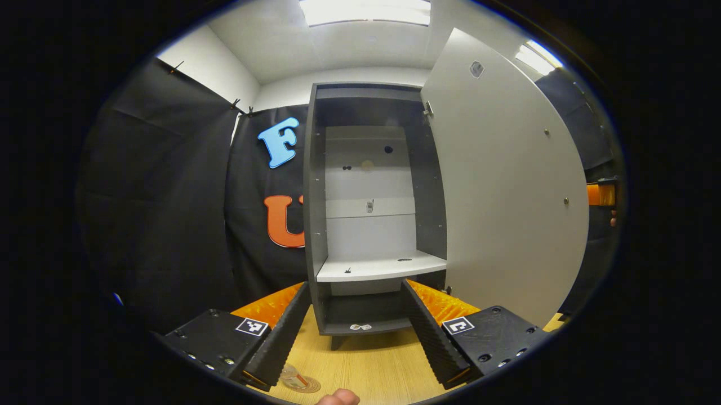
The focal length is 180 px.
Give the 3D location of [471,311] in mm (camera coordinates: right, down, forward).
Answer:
(71, 77, 78)

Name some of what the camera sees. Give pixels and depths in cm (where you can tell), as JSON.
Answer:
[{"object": "wooden tabletop", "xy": [372, 371]}, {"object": "tall grey cabinet", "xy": [372, 197], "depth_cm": 66.4}, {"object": "small clear bottle", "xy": [289, 373]}, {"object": "round coaster", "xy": [310, 388]}]

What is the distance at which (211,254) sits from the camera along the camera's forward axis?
24.85 inches

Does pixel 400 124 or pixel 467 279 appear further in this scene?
pixel 400 124

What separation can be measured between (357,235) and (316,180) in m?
0.294

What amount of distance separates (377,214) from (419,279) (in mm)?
325

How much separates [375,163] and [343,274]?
0.476 metres

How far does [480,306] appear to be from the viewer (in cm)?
24.2

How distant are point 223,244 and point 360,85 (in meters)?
0.993

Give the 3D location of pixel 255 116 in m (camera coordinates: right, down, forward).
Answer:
(-0.678, -0.653, 0.909)

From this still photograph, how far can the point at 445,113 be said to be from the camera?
36.1 cm

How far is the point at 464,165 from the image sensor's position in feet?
1.087

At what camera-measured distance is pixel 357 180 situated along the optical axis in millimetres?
667

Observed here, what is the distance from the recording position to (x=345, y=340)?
45.0 centimetres

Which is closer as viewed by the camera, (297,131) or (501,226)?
(501,226)

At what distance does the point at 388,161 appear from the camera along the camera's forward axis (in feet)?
2.242

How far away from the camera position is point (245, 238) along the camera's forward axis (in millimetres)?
788

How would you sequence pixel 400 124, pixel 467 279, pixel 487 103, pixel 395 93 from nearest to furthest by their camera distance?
pixel 487 103 → pixel 467 279 → pixel 395 93 → pixel 400 124
